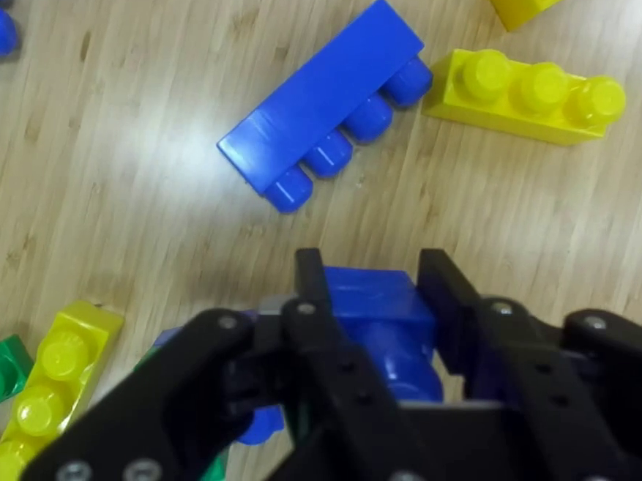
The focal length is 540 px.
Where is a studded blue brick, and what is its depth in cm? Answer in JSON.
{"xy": [383, 315], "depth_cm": 14.9}
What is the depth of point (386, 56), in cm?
30.2
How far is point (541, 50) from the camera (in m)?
0.344
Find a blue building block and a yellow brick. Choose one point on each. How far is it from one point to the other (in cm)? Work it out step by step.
Blue building block: at (367, 62), depth ≈ 30.1 cm
Yellow brick: at (498, 94), depth ≈ 28.4 cm
Gap in the image plane ≈ 7.0 cm
Depth gap = 30.1 − 28.4 = 1.7 cm
Distance = √(gap in the image plane² + depth gap²) = √(7.0² + 1.7²) = 7.2 cm
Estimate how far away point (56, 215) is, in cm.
32.3
